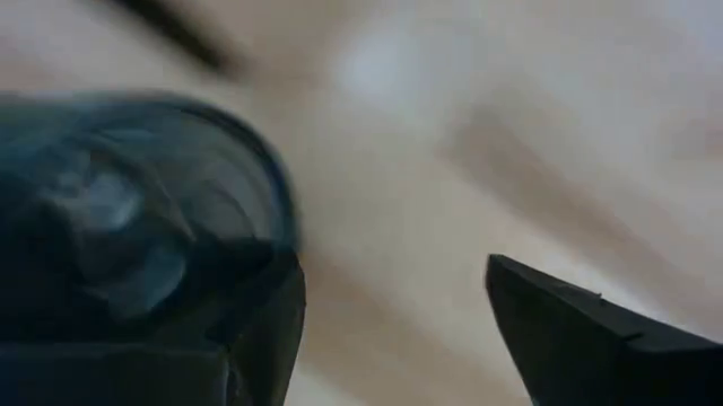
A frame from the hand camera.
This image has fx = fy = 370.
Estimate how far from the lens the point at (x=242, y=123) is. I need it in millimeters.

124

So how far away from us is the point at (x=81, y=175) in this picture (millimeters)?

109

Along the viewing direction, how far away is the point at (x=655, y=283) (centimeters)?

13.8

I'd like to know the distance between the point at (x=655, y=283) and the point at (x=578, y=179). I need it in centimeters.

5.1

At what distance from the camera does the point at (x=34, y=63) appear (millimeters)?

120

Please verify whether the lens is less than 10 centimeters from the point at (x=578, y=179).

No.

